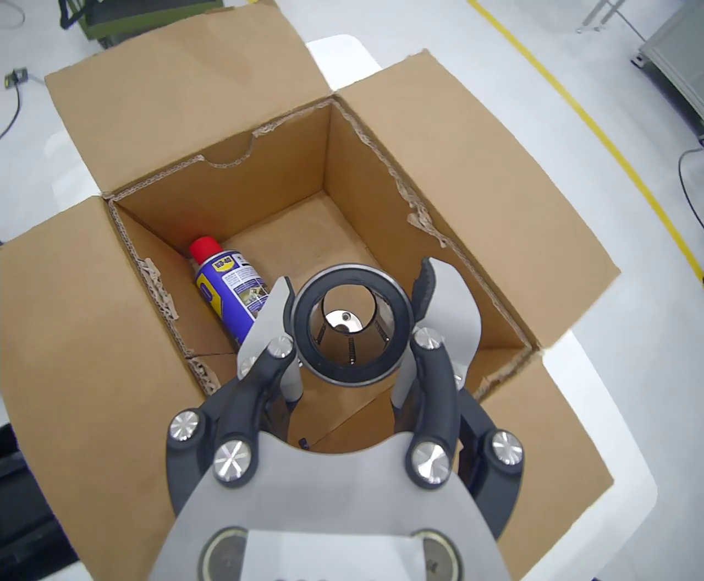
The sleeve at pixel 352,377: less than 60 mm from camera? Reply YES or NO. NO
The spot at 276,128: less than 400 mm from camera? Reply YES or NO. YES
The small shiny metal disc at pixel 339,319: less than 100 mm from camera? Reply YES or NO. NO
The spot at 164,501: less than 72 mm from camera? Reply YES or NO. NO
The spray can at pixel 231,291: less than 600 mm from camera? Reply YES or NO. YES
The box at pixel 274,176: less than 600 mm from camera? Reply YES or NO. YES
